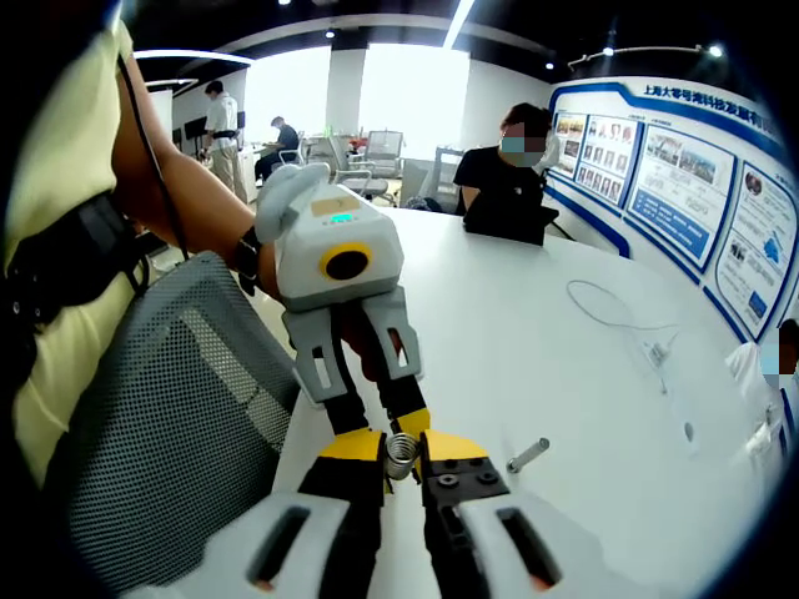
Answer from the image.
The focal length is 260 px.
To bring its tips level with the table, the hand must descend 10.8 centimeters.
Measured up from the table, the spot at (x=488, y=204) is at 8.4 centimeters.
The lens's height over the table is 23.4 centimeters.
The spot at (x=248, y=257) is 12.5 centimeters above the table.
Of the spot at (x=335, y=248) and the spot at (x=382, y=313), the spot at (x=382, y=313) is lower.
